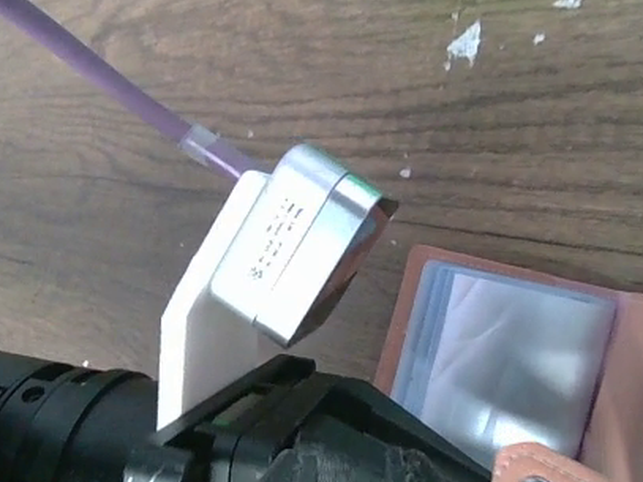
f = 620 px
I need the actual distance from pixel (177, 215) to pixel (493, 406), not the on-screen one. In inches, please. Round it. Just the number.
8

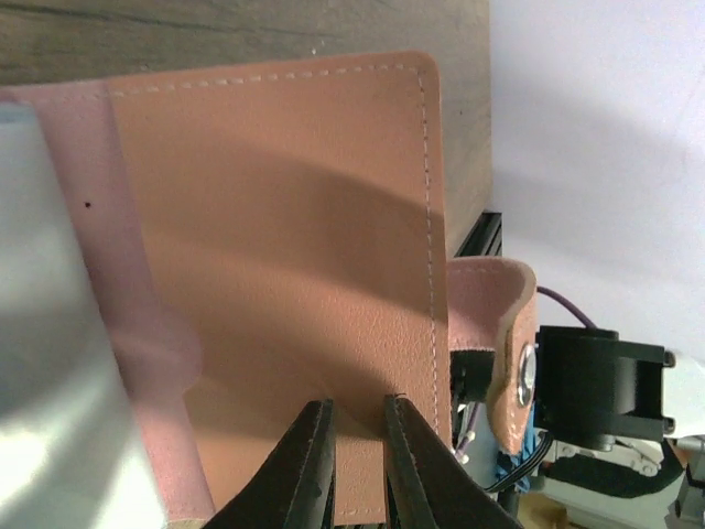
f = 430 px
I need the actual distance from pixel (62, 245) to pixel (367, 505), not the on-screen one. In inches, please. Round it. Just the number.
3

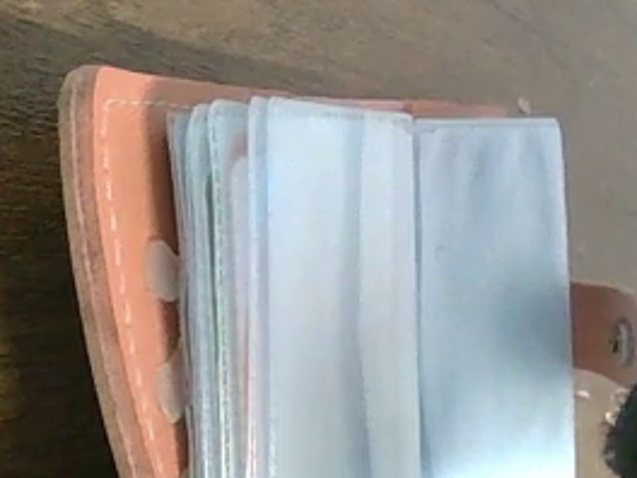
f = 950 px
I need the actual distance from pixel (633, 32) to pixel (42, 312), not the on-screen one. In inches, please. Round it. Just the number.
11

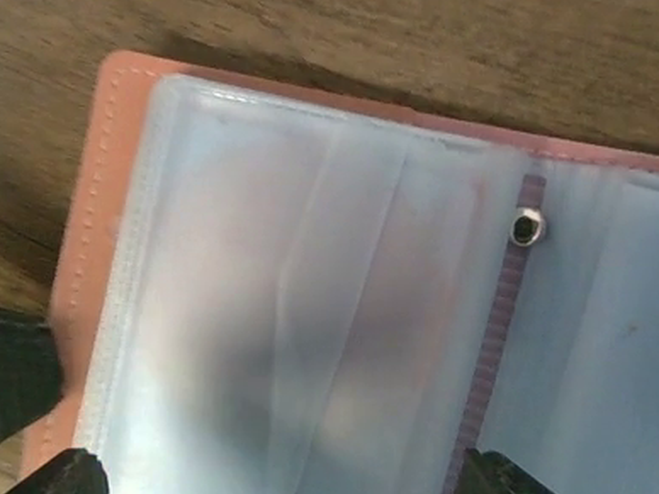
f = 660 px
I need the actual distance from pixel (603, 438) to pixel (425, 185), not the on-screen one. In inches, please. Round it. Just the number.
2

